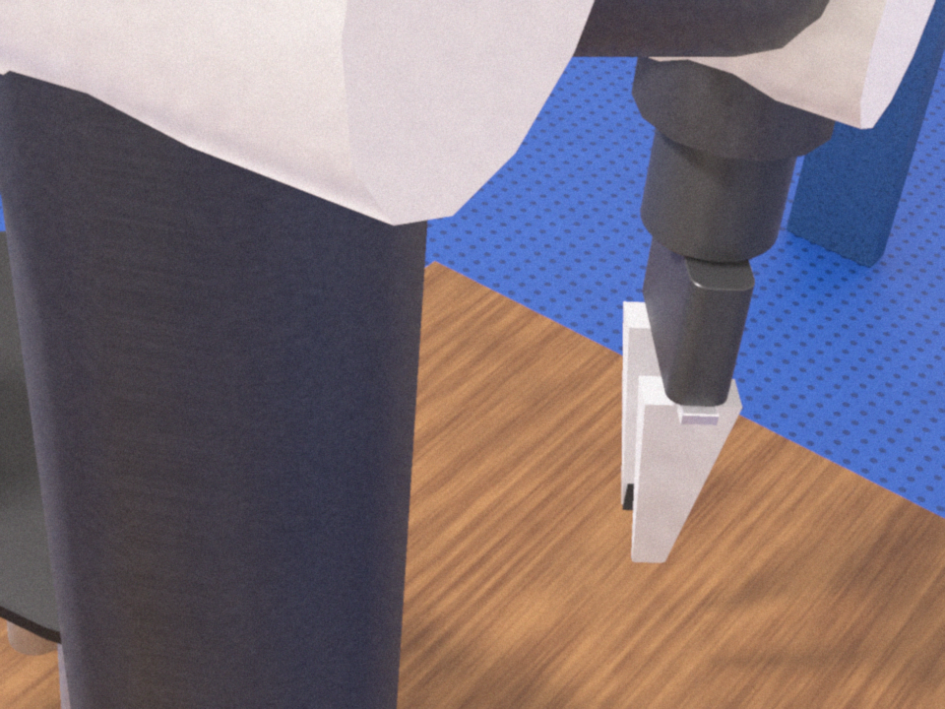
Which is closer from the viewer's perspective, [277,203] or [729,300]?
[277,203]

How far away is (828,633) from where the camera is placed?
3.124ft

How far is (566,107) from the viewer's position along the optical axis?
2.962 metres

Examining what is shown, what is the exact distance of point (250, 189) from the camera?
1.001ft

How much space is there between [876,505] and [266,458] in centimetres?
74.2

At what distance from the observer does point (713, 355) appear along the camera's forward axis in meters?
0.749

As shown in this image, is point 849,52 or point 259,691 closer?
point 259,691

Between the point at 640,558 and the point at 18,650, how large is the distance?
1.015 feet

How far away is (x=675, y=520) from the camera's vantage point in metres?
0.835

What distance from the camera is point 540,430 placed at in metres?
1.058

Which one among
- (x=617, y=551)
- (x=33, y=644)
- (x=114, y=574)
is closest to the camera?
(x=114, y=574)

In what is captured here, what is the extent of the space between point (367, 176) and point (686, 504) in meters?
0.578

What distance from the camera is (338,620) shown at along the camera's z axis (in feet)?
1.296

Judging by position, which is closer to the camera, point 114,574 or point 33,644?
point 114,574

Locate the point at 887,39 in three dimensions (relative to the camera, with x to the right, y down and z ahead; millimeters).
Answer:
(149, -113, 646)

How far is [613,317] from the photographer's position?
252.2 cm

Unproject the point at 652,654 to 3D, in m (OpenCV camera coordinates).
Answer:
(0.093, 0.155, 0.928)

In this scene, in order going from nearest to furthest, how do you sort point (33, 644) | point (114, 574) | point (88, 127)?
point (88, 127), point (114, 574), point (33, 644)

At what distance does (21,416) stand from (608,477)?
0.441 metres

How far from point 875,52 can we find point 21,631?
49.9 centimetres

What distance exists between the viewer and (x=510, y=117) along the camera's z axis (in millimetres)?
315

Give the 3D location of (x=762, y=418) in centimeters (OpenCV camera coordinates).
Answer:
(38.4, 8.5, 237.9)

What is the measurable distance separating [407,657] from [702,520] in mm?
201
